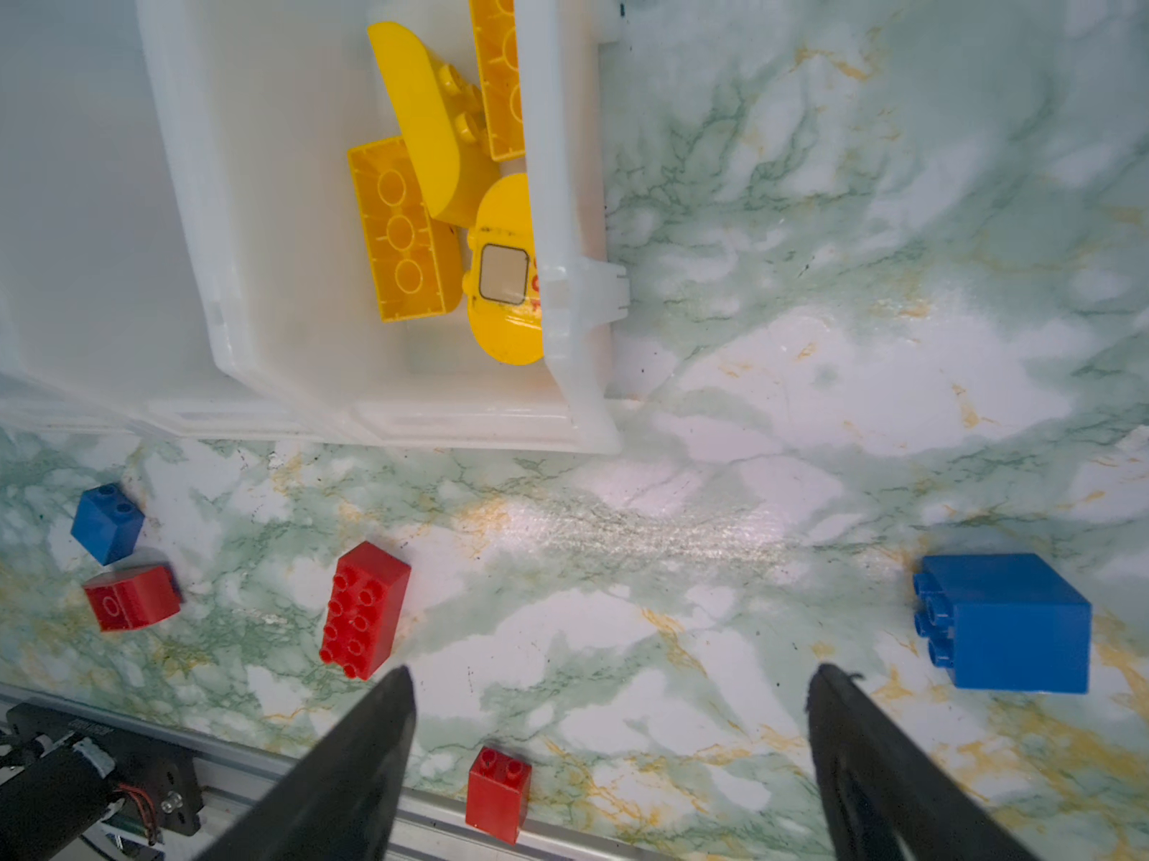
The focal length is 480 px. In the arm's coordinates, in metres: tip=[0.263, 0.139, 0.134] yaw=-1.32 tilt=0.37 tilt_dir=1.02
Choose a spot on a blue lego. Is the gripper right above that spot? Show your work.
Blue lego: at (1004, 620)
Going straight down, the gripper lands at: (677, 481)
Gap right in the image ~ 0.112 m
Gap up in the image ~ -0.026 m
Image right, in the arm's axes = (cos(yaw), sin(yaw)) = (cos(-1.32), sin(-1.32)) = (0.248, -0.969)
Image up, in the arm's axes = (-sin(yaw), cos(yaw)) = (0.969, 0.248)
Move = gap right * image right + gap up * image up = 0.112 * (0.248, -0.969) + (-0.026) * (0.969, 0.248) = (0.003, -0.115) m
New position = tip + move = (0.263, 0.139) + (0.003, -0.115) = (0.266, 0.024) m
Distance to move = sqrt(0.003**2 + (-0.115)**2) = 0.115 m
Lined up (within 0.02 m)? 0.115 >= 0.02, so no
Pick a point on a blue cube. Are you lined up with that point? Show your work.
Blue cube: at (108, 518)
Going straight down, the gripper lands at: (677, 481)
Gap right in the image ~ -0.354 m
Gap up in the image ~ -0.048 m
Image right, in the arm's axes = (cos(yaw), sin(yaw)) = (cos(-1.32), sin(-1.32)) = (0.248, -0.969)
Image up, in the arm's axes = (-sin(yaw), cos(yaw)) = (0.969, 0.248)
Move = gap right * image right + gap up * image up = -0.354 * (0.248, -0.969) + (-0.048) * (0.969, 0.248) = (-0.134, 0.331) m
New position = tip + move = (0.263, 0.139) + (-0.134, 0.331) = (0.129, 0.470) m
Distance to move = sqrt((-0.134)**2 + 0.331**2) = 0.357 m
Lined up (within 0.02 m)? 0.357 >= 0.02, so no
